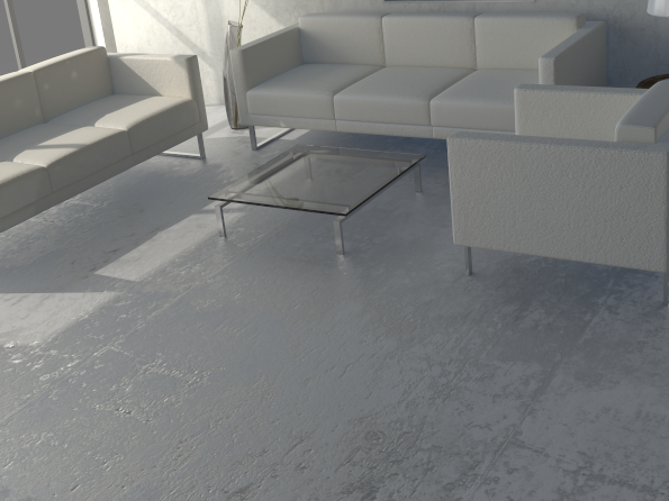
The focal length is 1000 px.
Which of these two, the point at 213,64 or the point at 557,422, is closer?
the point at 557,422

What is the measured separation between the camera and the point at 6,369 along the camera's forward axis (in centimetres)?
363

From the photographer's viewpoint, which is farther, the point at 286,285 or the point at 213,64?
the point at 213,64

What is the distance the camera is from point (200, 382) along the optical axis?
3.40 metres

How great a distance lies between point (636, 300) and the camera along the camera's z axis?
142 inches

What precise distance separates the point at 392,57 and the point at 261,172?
1.36 meters

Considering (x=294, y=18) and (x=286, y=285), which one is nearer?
(x=286, y=285)

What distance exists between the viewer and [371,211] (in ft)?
15.3

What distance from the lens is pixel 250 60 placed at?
555 centimetres

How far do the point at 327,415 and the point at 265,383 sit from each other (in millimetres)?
303

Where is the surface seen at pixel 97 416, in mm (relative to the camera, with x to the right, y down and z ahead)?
(-774, 539, 3277)

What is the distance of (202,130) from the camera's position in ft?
18.4

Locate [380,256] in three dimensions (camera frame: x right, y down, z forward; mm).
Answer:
(193, 25, 4191)

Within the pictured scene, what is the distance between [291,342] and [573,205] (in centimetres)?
111

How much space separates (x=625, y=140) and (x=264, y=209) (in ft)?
6.43

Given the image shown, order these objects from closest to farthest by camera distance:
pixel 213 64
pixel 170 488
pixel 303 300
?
1. pixel 170 488
2. pixel 303 300
3. pixel 213 64

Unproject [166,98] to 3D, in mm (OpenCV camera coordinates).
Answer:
(-938, -853, 5528)

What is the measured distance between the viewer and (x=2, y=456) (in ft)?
10.2

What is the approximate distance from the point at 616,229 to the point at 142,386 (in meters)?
1.72

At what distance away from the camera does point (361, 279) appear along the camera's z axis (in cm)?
401

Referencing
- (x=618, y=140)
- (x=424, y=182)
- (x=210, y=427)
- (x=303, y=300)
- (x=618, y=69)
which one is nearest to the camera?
(x=210, y=427)

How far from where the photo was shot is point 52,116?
5.42 m

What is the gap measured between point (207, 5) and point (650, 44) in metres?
2.88
